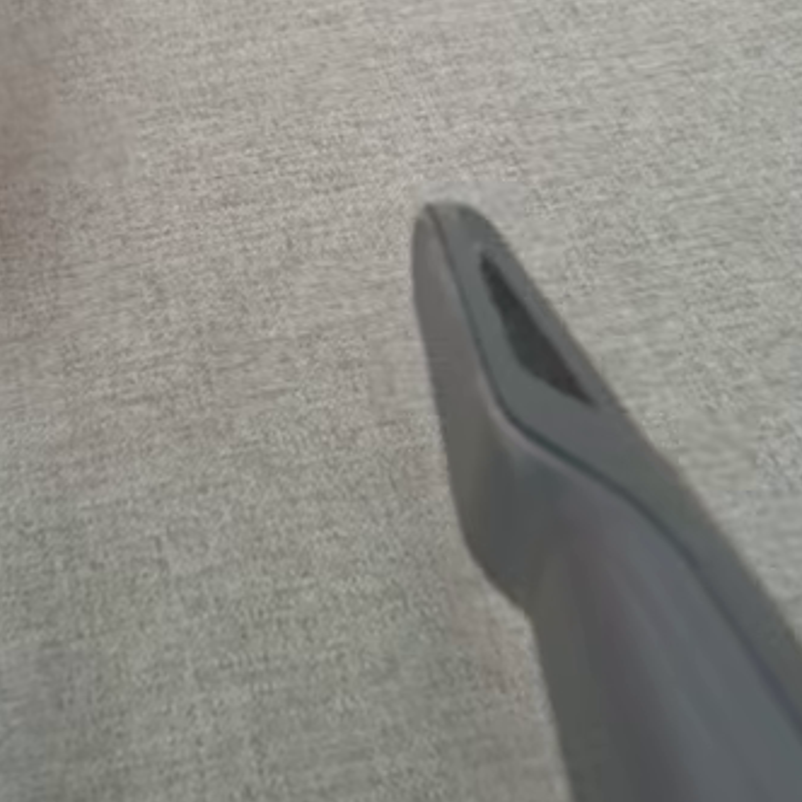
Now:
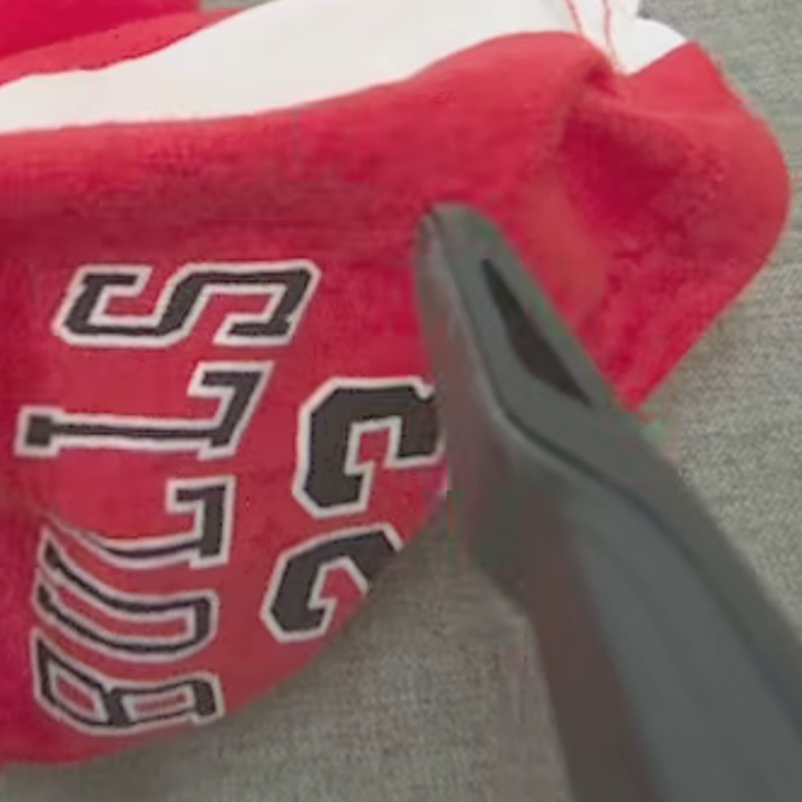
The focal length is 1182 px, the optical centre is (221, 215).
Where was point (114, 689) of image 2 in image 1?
out of view
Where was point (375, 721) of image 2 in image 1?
out of view
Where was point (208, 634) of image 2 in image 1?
out of view
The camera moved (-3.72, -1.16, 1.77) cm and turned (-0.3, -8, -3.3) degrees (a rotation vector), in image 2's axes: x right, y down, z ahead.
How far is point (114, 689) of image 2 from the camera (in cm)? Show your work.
In image 1: out of view, so can't triangulate
Estimated depth ≈ 14.4 cm
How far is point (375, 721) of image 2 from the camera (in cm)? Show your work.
In image 1: out of view, so can't triangulate
Estimated depth ≈ 15.2 cm
